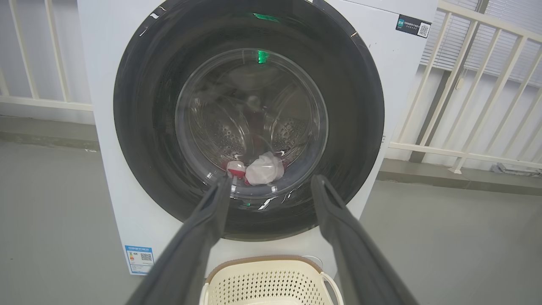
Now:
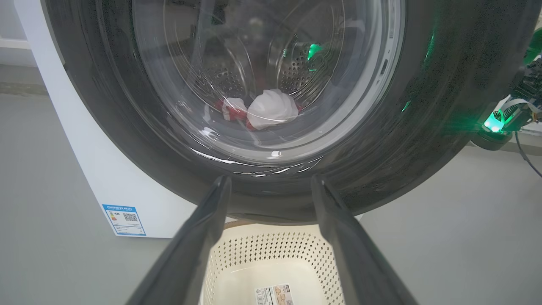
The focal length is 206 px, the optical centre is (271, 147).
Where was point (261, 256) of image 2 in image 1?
[257, 294]
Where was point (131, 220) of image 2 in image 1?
[146, 260]
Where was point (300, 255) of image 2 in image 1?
[291, 293]
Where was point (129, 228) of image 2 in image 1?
[143, 267]
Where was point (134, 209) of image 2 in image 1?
[150, 250]
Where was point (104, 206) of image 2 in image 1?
[126, 246]
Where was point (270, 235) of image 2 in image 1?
[264, 273]
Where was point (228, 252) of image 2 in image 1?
[227, 289]
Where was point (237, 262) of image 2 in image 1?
[235, 300]
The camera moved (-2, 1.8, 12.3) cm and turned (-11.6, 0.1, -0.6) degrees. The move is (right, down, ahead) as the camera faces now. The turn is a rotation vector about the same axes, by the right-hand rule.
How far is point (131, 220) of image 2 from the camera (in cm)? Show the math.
Same point in image 1: (146, 260)
Lens distortion: small
Corrected for the turn = (146, 260) rotated by (11.6, -0.1, 0.6) degrees = (155, 209)
Parallax in x = 155 - 131 = 24 px
Pixels from centre = 155 - 271 = -116 px
Depth = (focal length · move right - pixels from centre · move ahead) / parallax = (206 · (-2) - (-116) · 12.3) / 24 = (-412 - (-1426.8)) / 24 = 1014.8 / 24 = 42.3 cm
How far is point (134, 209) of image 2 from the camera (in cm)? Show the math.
Same point in image 1: (150, 250)
Lens distortion: small
Corrected for the turn = (150, 250) rotated by (11.6, -0.1, 0.6) degrees = (158, 201)
Parallax in x = 158 - 134 = 24 px
Pixels from centre = 158 - 271 = -113 px
Depth = (focal length · move right - pixels from centre · move ahead) / parallax = (206 · (-2) - (-113) · 12.3) / 24 = (-412 - (-1389.9)) / 24 = 977.9 / 24 = 40.7 cm
